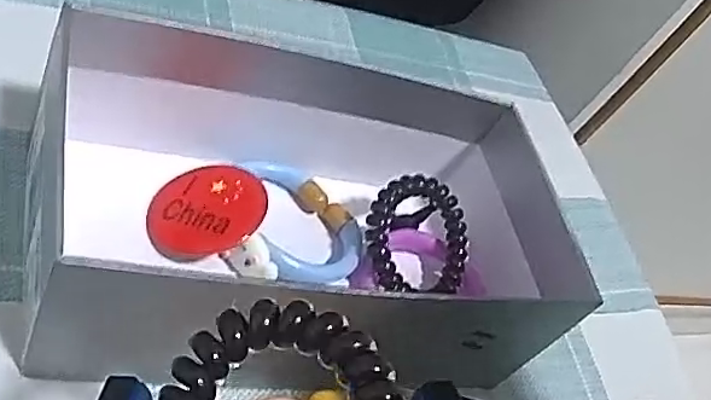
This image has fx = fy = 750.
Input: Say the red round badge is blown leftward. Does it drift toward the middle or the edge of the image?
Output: the edge
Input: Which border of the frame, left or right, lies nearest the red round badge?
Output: left
